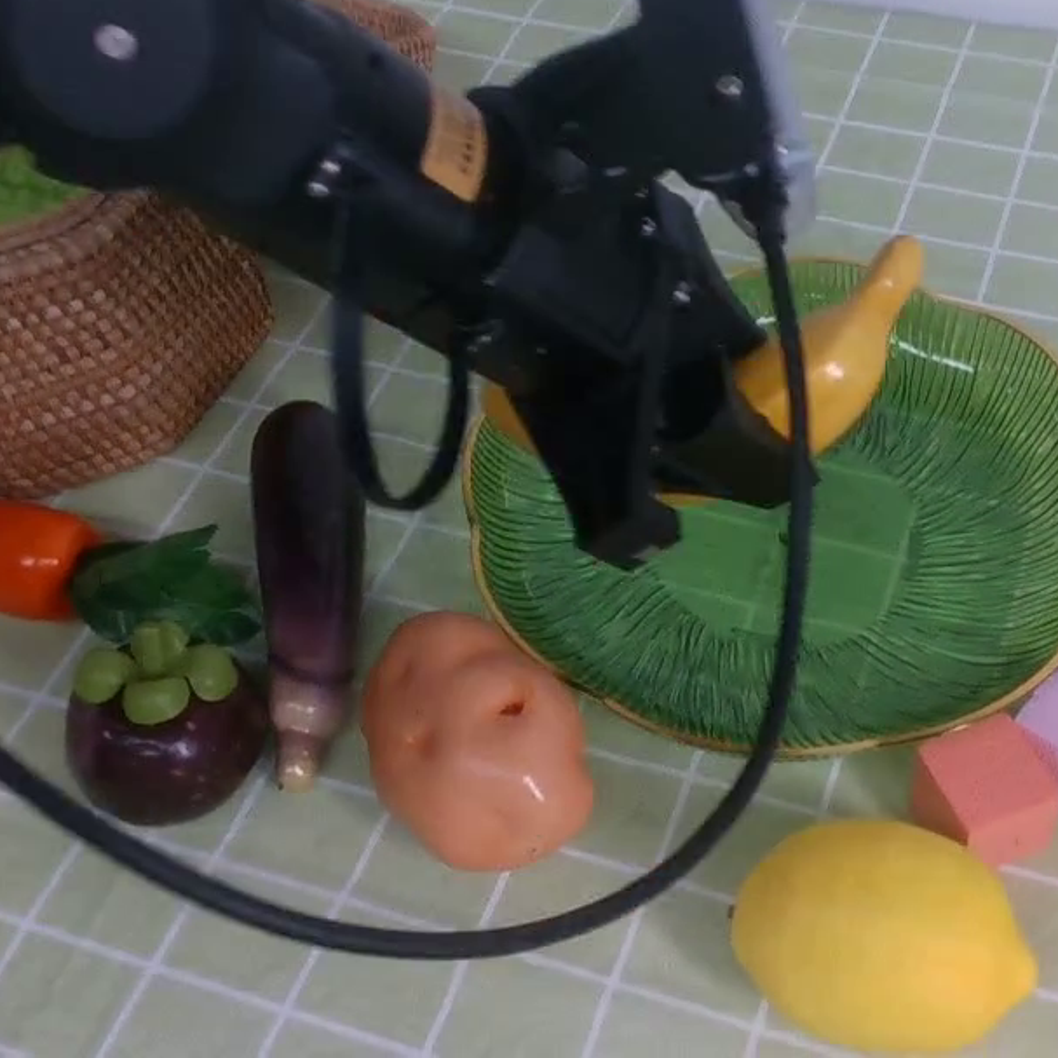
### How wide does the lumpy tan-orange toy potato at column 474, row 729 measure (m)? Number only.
0.071

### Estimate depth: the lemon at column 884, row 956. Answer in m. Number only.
0.447

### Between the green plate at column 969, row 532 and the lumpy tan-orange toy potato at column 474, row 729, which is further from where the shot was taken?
green plate

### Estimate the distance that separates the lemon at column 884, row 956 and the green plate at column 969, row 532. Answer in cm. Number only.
21.4

